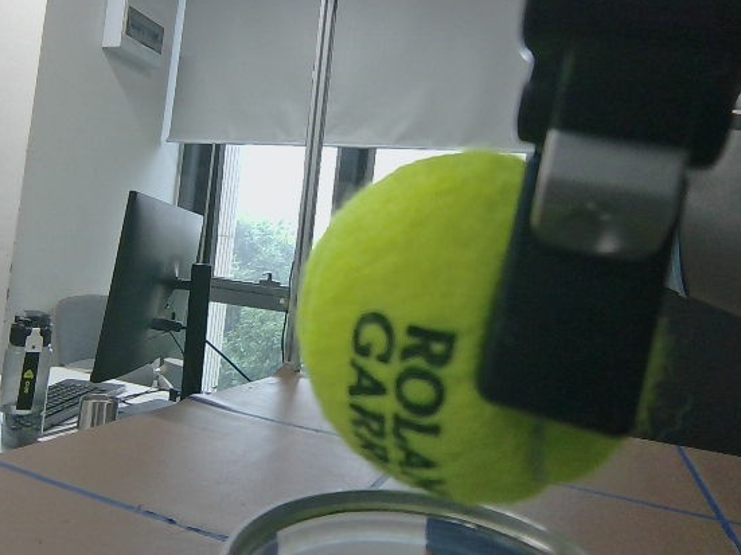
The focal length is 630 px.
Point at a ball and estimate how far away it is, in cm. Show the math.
Location: (404, 266)
Edges: (384, 178), (495, 501)
Size in the image = sqrt((495 - 384)^2 + (501 - 178)^2) = 342 px
Actual size: about 7.7 cm
Distance from the camera = focal length * actual size / size in the image = 630 * 7.7 / 342 = 14.2 cm
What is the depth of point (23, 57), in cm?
228.6
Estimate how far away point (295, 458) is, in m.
0.835
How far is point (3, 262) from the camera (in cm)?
224.5
